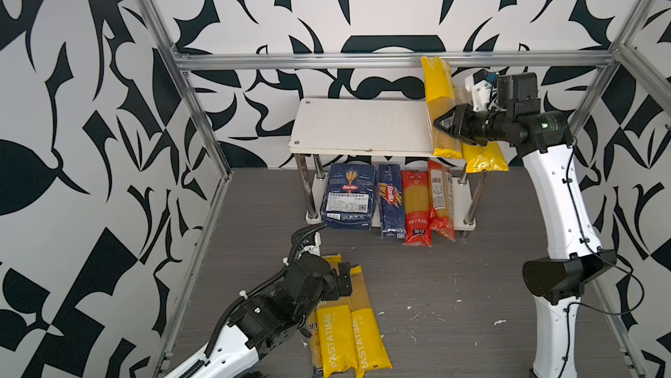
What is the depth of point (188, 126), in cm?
106.2
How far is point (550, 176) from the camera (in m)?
0.546
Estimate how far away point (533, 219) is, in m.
1.109
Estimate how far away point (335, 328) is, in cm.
83.3
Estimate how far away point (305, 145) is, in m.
0.804
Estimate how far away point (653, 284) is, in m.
0.756
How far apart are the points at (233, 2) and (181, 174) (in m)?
0.495
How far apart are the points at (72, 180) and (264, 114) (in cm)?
56.1
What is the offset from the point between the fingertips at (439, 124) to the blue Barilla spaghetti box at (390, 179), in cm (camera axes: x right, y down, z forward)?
-10.0, 10.6, 27.9
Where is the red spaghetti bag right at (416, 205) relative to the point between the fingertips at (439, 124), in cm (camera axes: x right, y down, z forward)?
-2.4, 18.6, 23.0
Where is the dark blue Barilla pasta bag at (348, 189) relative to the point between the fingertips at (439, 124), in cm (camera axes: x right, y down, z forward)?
-22.4, 13.7, 21.0
